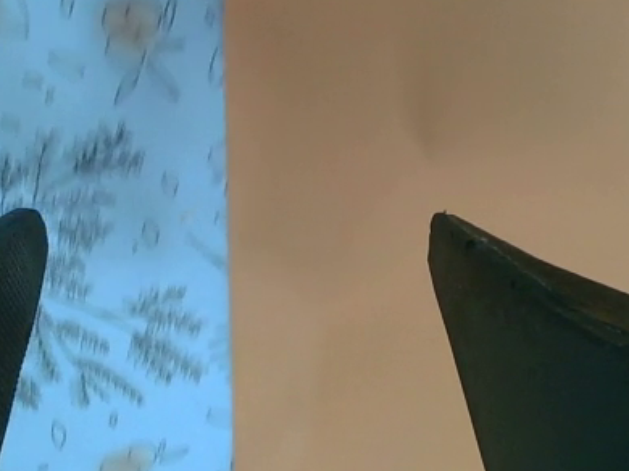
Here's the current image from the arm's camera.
How far away along the pointing direction is the large bright orange paper sheet near (494, 78) from the gripper fingertips? Approximately 0.037 m
Looking down from my wrist, is the large bright orange paper sheet near (494, 78) off to my left? No
